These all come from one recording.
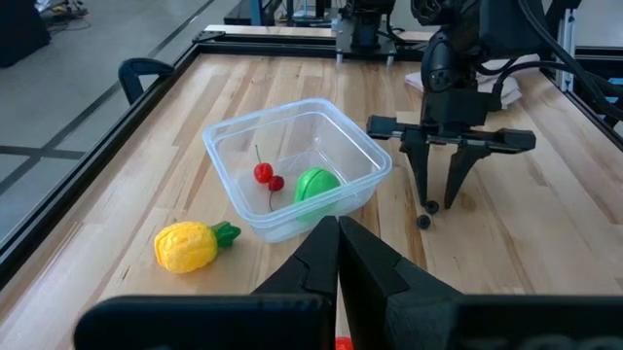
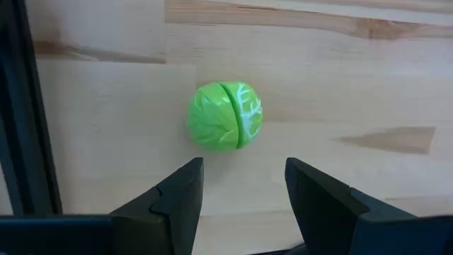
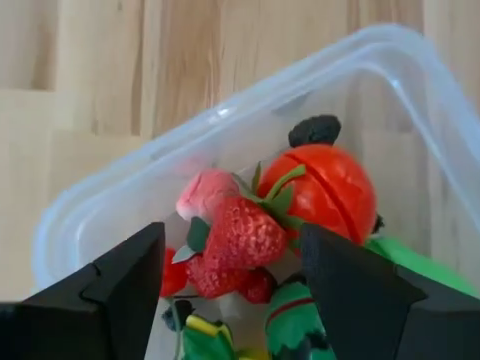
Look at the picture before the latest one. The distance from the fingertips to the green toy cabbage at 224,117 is 49 millimetres.
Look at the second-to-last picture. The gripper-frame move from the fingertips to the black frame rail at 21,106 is 143 millimetres left, 20 millimetres up and 45 millimetres forward.
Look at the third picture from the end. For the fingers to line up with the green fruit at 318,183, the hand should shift 6 millimetres left.
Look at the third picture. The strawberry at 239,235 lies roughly 13 millimetres from the fingertips.
